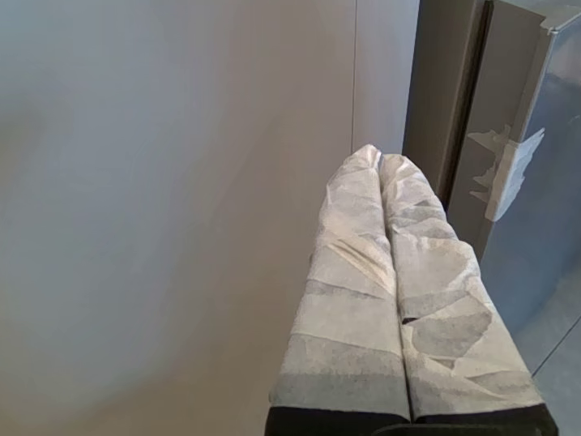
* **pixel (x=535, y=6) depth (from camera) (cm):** 38.2
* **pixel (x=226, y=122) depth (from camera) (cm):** 31.7
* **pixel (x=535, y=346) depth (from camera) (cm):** 104.6
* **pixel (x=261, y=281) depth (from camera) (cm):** 44.9
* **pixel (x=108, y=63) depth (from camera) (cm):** 24.7
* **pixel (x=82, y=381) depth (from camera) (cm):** 36.5
